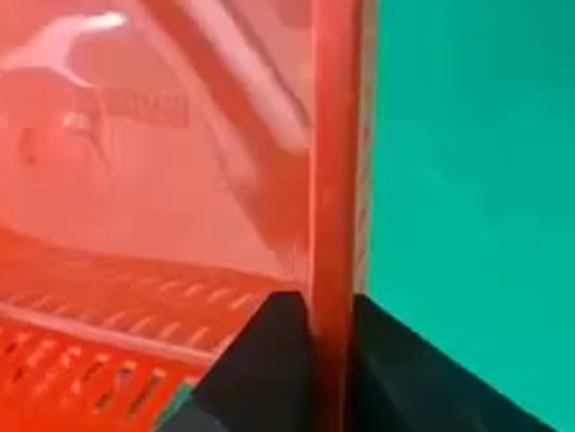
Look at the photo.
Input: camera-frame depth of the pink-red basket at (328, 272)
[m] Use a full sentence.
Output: In camera coordinates, the pink-red basket at (328, 272) has a depth of 0.090 metres.
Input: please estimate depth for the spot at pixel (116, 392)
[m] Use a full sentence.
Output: In this image, the depth of the spot at pixel (116, 392) is roughly 0.177 metres.
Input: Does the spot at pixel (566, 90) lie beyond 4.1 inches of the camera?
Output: yes
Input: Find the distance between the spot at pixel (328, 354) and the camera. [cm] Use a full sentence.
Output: The spot at pixel (328, 354) lies at roughly 8.5 centimetres from the camera.
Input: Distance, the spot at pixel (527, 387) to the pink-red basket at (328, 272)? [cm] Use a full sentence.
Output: The estimated distance from the pink-red basket at (328, 272) to the spot at pixel (527, 387) is 22.2 centimetres.
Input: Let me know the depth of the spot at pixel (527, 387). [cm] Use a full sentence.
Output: Relative to the camera, the spot at pixel (527, 387) sits at a depth of 29.1 centimetres.
